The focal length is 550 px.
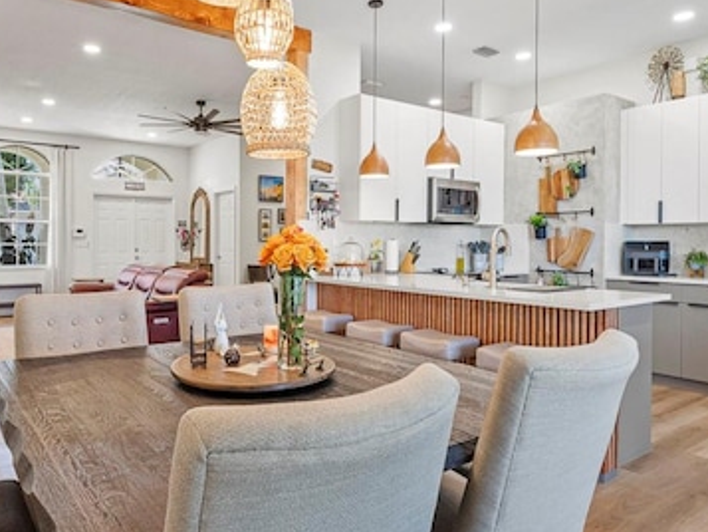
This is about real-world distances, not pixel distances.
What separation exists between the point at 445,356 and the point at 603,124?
3.21 metres

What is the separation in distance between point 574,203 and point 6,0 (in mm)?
5303

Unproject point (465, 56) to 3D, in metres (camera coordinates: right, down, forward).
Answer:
(1.05, -2.04, 5.50)

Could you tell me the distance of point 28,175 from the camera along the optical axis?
8.71 m

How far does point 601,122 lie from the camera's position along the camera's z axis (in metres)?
5.36

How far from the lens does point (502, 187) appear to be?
20.4 feet

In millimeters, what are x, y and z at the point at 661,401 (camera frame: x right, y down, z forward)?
(2279, 1016, 4502)

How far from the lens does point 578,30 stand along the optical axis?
15.9 ft

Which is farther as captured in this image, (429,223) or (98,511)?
(429,223)

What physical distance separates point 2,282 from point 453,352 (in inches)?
319

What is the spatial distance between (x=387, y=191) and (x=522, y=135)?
173 cm

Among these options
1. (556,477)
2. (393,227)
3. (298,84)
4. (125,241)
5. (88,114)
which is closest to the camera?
(556,477)

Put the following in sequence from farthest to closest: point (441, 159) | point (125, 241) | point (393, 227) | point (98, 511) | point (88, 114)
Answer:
1. point (125, 241)
2. point (88, 114)
3. point (393, 227)
4. point (441, 159)
5. point (98, 511)

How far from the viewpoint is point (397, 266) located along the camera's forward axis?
535 cm

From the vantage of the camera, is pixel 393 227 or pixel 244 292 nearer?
pixel 244 292

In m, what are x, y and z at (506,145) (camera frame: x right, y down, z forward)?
(1.60, -1.30, 6.15)

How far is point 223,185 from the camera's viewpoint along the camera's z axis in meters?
9.19

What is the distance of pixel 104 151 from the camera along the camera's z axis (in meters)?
9.24

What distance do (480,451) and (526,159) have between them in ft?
17.5

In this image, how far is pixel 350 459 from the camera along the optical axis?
2.46ft

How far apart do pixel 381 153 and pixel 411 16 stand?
1156mm

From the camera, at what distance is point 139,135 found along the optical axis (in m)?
9.04

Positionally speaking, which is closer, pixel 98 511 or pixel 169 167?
pixel 98 511
